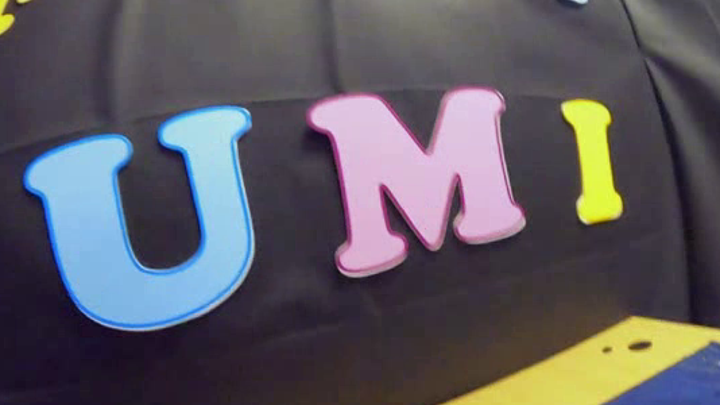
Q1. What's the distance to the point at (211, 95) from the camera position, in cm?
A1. 59.3 cm

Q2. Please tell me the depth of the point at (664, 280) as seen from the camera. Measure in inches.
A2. 30.8 in

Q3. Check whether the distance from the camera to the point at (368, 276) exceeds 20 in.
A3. Yes

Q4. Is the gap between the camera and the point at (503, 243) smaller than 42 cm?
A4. No

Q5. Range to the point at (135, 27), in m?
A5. 0.571 m

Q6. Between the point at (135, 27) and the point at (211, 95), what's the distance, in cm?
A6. 21.0 cm

